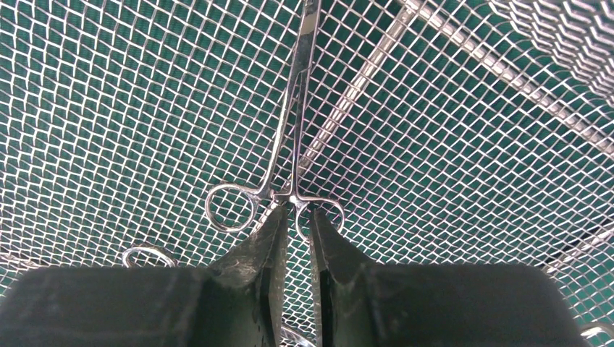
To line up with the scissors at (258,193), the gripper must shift left.
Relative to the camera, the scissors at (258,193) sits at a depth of 14 centimeters.
